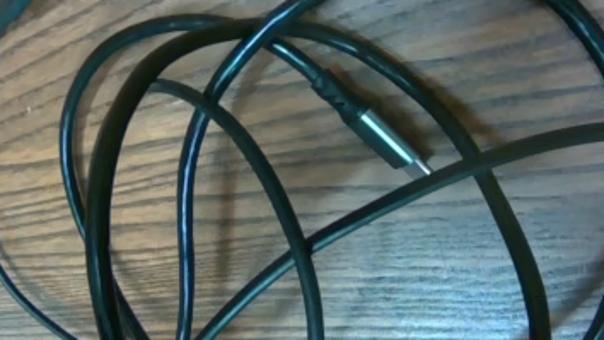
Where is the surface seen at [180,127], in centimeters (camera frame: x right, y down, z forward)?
(-4.2, -1.5, 19.0)

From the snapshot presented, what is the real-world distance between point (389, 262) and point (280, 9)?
8.8 centimetres

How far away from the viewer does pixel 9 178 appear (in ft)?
0.715

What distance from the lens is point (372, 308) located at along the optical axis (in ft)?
0.636

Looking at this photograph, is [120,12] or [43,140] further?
[43,140]

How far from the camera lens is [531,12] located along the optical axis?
153 mm

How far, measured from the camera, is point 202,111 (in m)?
0.167

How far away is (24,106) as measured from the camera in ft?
0.668

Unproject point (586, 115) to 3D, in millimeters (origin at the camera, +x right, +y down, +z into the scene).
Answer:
(74, -14, 158)

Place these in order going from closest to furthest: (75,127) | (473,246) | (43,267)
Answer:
(473,246)
(75,127)
(43,267)

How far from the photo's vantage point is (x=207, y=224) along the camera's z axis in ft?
0.656

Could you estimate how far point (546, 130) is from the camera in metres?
0.161

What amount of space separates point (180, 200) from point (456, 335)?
10.4 centimetres

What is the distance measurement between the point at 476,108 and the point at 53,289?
7.39 inches

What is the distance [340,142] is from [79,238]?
118mm

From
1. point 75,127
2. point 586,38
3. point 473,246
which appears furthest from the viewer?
point 75,127

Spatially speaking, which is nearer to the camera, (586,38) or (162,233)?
(586,38)

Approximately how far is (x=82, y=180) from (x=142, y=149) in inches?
1.24

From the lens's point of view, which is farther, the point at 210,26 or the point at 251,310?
the point at 251,310

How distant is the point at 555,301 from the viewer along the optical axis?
0.177 m

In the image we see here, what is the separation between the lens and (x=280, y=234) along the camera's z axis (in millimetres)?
194

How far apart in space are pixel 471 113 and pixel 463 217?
0.105ft

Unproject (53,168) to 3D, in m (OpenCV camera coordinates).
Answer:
(-0.099, -0.001, 0.210)
